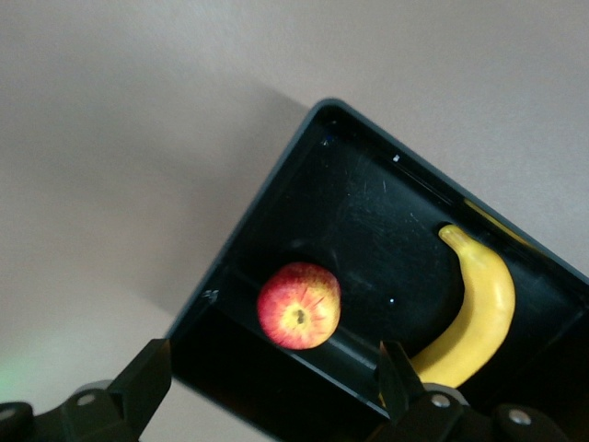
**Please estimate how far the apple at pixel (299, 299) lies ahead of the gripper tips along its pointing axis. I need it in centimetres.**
Approx. 12.2 cm.

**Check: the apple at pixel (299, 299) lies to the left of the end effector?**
no

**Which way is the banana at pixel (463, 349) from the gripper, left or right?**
Right, no doubt.

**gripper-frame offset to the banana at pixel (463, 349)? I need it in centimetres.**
Move 15.7 cm right, 6.1 cm down and 14.4 cm forward.

